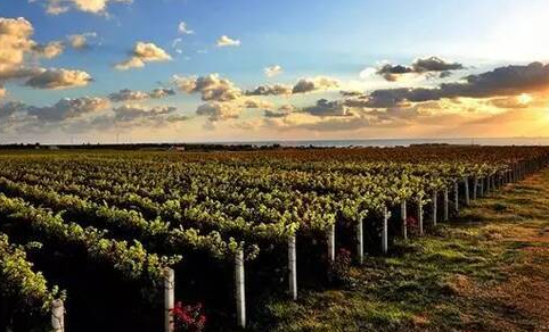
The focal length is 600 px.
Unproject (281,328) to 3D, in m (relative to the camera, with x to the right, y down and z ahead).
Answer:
(0.13, 2.77, 10.25)

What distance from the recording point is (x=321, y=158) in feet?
226

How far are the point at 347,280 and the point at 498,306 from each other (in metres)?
3.13

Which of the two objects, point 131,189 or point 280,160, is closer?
point 131,189

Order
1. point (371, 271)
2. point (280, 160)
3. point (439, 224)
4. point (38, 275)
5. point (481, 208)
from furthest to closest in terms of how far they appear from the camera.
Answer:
point (280, 160) > point (481, 208) > point (439, 224) > point (371, 271) > point (38, 275)

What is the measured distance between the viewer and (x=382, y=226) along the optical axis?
55.9ft

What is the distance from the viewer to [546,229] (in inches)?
783

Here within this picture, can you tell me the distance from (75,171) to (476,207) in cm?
3097

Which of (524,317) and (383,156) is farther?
(383,156)

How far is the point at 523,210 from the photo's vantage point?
2455cm

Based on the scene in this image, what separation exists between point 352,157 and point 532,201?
44.0 metres

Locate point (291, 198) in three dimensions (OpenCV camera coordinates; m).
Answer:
(0.64, 1.26, 23.08)

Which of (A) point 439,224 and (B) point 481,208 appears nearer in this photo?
(A) point 439,224

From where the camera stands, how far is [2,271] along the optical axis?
397 inches

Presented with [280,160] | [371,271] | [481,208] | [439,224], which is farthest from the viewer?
[280,160]

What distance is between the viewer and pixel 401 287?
500 inches

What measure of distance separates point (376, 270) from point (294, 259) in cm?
323

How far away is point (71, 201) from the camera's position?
21.7m

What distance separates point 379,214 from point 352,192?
8.31 meters

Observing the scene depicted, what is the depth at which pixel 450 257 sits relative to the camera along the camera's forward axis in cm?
1549

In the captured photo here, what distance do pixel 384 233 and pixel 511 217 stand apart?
8.88m

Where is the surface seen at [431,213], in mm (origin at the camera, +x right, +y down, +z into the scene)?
(5892, 1779, 22297)

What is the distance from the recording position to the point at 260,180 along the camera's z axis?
3354cm
